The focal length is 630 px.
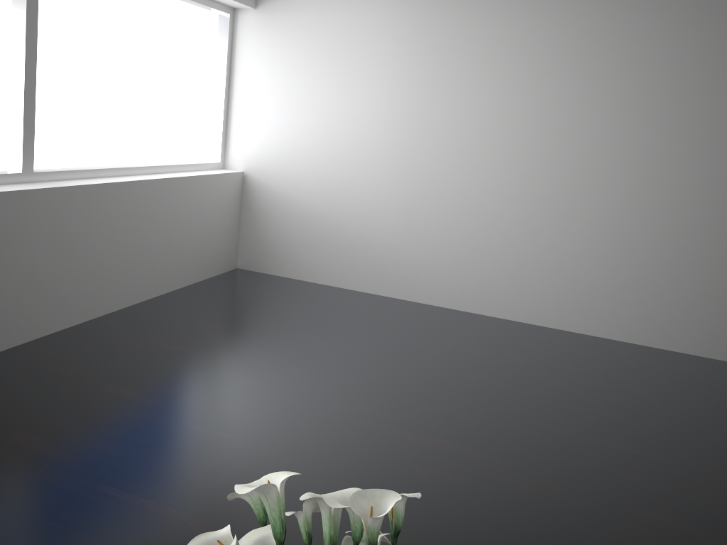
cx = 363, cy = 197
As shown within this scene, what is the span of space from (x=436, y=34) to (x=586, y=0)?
42.9 inches

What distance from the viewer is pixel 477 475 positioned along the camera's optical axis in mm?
2580

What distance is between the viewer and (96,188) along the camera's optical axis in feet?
12.7

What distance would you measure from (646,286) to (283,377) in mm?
2686

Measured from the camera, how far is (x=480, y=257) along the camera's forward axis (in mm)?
4828

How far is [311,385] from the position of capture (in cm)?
329

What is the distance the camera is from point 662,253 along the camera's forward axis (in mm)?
4385

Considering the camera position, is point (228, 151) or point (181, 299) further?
point (228, 151)

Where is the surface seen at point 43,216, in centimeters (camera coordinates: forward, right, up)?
(351, -180, -10)

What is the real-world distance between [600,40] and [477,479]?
10.4ft

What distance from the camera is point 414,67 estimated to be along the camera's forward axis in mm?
4887

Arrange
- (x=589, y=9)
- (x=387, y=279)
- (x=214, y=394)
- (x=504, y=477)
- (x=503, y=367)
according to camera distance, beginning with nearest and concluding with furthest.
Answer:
1. (x=504, y=477)
2. (x=214, y=394)
3. (x=503, y=367)
4. (x=589, y=9)
5. (x=387, y=279)

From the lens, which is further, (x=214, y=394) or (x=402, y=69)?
(x=402, y=69)

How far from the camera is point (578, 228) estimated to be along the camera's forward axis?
456cm

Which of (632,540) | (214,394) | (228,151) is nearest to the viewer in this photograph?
(632,540)

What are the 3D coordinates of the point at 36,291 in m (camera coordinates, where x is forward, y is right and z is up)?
(3.53, -1.85, -0.53)

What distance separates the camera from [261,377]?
10.9 ft

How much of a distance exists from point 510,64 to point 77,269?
3274mm

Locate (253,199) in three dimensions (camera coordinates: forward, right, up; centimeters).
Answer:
(548, -97, -1)

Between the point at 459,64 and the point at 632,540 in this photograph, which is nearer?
the point at 632,540

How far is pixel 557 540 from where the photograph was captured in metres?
2.21

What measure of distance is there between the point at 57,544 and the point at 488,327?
3.20 meters

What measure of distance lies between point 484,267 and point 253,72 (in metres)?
2.54
